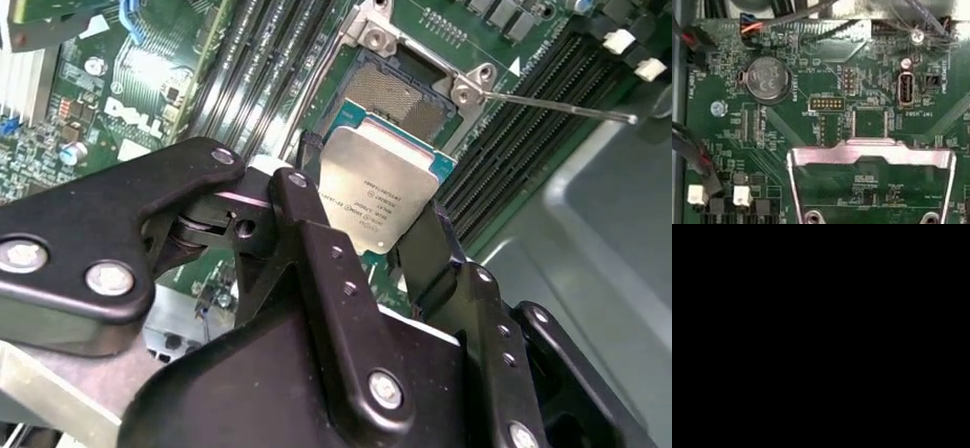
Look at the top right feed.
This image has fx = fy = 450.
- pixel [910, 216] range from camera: 0.203 m
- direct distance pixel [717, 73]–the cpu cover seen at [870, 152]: 0.098 m
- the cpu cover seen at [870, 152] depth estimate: 0.160 m
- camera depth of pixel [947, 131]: 0.206 m
